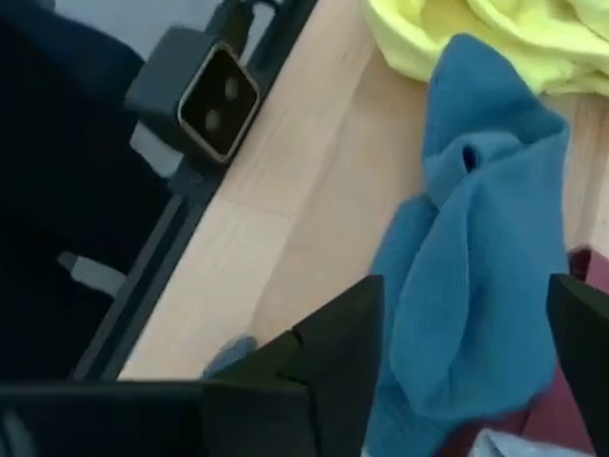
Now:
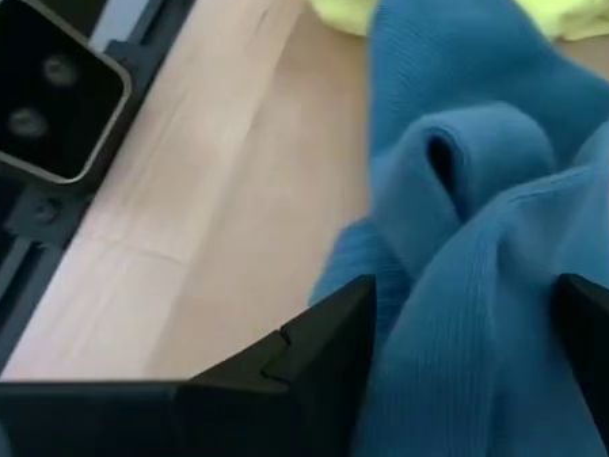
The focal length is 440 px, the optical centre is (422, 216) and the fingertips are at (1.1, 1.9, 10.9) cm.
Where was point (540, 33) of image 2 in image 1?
[532, 92]
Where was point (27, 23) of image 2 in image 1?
[222, 61]
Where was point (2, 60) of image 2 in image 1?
[209, 83]
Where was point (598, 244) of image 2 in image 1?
[552, 216]
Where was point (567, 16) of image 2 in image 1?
[548, 81]
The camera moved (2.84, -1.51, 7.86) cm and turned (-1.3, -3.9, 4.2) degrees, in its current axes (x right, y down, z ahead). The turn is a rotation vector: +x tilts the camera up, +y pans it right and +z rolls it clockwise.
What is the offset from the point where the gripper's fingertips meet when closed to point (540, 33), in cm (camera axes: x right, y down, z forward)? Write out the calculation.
Match in image 1: (532, 92)
Lens distortion: small
With the camera's turn undone = (532, 92) rotated by (1.3, 3.9, -4.2) degrees = (555, 70)
Shift in y = 70 - 33 = 37 px
Pixels from centre = 70 - 216 = -146 px
Depth = (focal length * move down - pixels from centre * move ahead) / shift = (440 * (-1.51) - (-146) * 7.86) / 37 = (-664.4 - (-1147.56)) / 37 = 483.16 / 37 = 13.1 cm
Right of the camera = (x - centre x) * depth / focal length = (540 - 422) * 13.1 / 440 = 3.5 cm
Down from the camera = (y - centre y) * depth / focal length = (33 - 216) * 13.1 / 440 = -5.4 cm
From the fingertips = (right, down, depth) - fingertips = (3.5, -5.4, 13.1) - (1.1, 1.9, 10.9) = (2.4, -7.3, 2.2) cm
Between the fingers? no
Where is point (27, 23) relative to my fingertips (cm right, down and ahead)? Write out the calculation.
Match in image 1: (222, 61)
Lens distortion: small
With the camera's turn undone = (222, 61) rotated by (1.3, 3.9, -4.2) degrees = (245, 68)
Shift in x = 245 - 27 = 218 px
Pixels from centre = 245 - 422 = -177 px
Depth = (focal length * move right - pixels from centre * move ahead) / shift = (440 * 2.84 - (-177) * 7.86) / 218 = (1249.6 - (-1391.22)) / 218 = 2640.82 / 218 = 12.1 cm
Right of the camera ≈ -11.0 cm
Down from the camera ≈ -5.4 cm
From the fingertips = (right, down, depth) - fingertips = (-11.0, -5.4, 12.1) - (1.1, 1.9, 10.9) = (-12.1, -7.3, 1.2) cm
Between the fingers? no
